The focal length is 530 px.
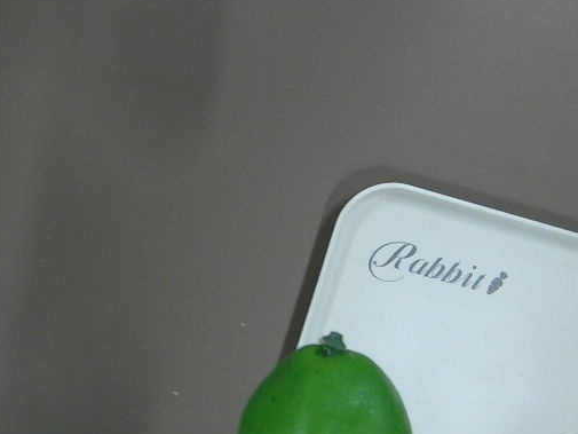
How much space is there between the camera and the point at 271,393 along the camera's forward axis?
0.152 metres

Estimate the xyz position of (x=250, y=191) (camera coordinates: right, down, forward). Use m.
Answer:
(-0.024, -0.016, 0.329)

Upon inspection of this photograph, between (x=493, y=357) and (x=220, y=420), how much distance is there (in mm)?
183

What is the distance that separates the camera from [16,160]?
32.1 centimetres

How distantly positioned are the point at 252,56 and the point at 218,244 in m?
0.117

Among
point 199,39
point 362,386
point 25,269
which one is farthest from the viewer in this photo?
point 25,269

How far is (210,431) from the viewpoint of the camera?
358 mm

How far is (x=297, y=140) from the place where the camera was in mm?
324

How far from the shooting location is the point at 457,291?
13.42 inches

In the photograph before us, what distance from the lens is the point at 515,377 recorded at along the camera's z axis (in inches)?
13.84

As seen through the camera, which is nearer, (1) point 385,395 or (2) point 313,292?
(1) point 385,395

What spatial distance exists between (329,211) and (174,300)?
0.113m

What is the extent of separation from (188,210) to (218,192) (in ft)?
0.071

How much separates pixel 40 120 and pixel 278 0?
0.524 ft

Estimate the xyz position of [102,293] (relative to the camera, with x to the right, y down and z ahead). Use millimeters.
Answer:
(-118, 49, 338)

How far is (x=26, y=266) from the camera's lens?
33.4cm

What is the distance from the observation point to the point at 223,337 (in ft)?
1.133

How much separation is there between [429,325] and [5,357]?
0.900ft

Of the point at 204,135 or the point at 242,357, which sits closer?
the point at 204,135

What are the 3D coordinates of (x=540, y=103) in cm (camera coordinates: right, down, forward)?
(15.4, -6.9, 32.4)

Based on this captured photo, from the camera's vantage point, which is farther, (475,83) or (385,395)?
(475,83)

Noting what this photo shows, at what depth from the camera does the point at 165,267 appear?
33.6cm

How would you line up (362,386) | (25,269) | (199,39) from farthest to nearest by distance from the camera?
(25,269), (199,39), (362,386)
